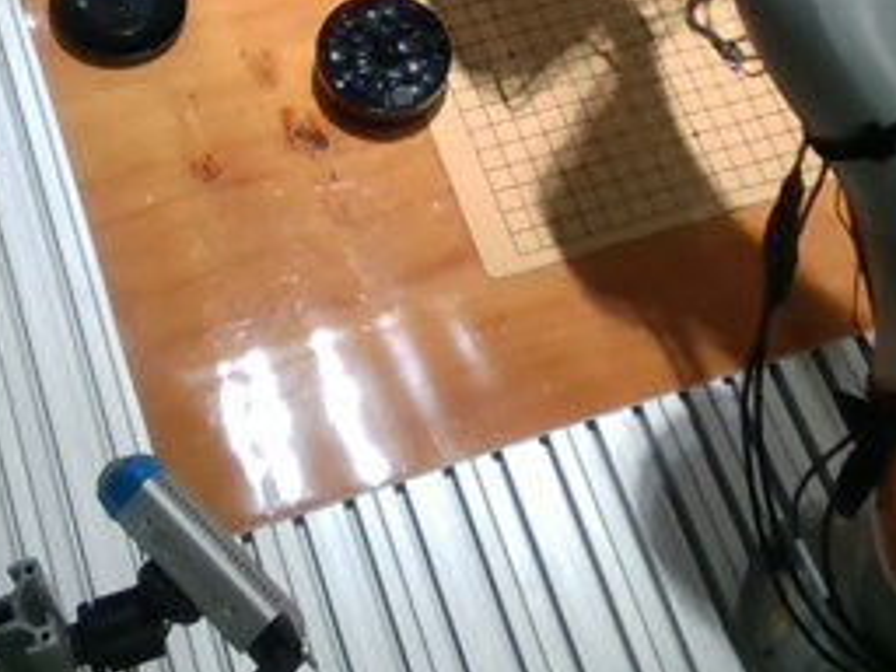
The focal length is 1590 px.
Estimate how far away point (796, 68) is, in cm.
95.2
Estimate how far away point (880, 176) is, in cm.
96.7
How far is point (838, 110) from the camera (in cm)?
95.2
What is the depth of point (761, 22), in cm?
95.3
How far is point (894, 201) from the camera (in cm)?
96.9
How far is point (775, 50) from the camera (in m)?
0.957
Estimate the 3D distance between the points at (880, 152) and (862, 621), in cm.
39.9
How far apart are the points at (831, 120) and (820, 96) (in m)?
0.019
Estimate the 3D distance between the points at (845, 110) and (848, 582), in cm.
41.1
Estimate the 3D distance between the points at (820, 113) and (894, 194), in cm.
6.6
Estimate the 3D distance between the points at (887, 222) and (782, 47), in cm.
13.1
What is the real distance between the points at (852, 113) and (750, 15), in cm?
8.4
